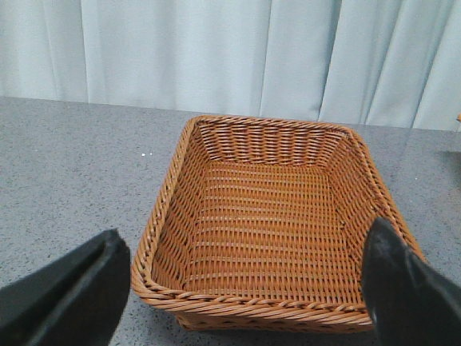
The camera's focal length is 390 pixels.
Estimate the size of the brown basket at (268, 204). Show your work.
Physical size ≈ 23.9 cm
Edge pixels: (149, 221), (406, 227)
Apparent size = √((406 - 149)² + (227 - 221)²) = 257 px
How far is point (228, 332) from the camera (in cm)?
33.5
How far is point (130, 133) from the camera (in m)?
0.634
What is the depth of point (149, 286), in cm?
28.3
